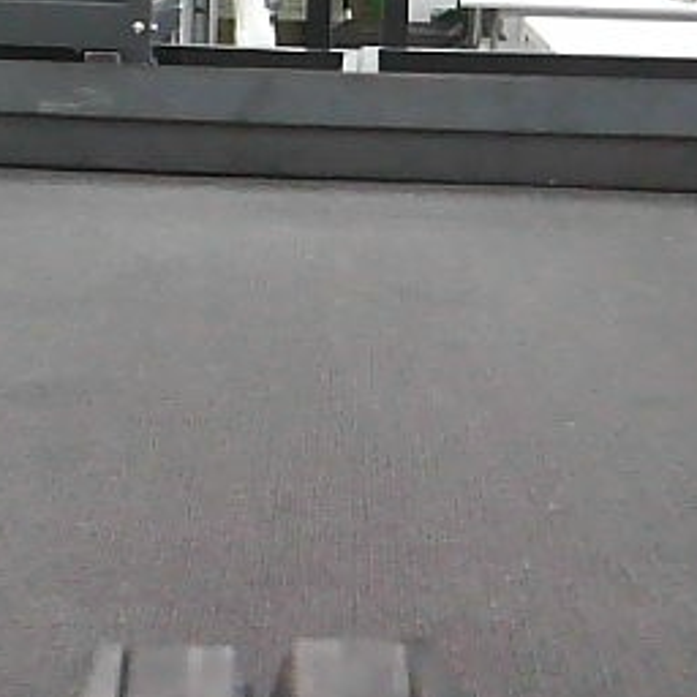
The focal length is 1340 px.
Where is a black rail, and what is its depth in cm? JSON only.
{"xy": [197, 96], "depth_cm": 100.0}
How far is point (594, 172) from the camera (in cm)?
99.5
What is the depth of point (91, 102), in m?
1.008
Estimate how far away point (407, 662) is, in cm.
11.0
